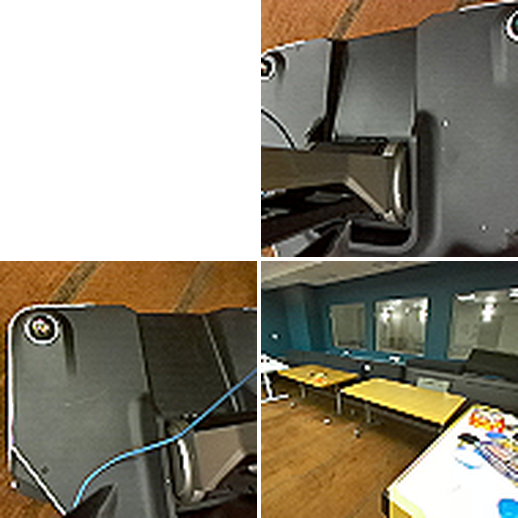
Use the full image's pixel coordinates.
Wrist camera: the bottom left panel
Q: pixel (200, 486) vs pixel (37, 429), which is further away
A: Pixel (37, 429).
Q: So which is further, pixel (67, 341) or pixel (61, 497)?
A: Pixel (67, 341).
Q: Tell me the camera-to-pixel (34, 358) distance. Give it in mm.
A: 425 mm.
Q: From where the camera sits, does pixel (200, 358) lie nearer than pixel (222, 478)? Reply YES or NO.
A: NO.
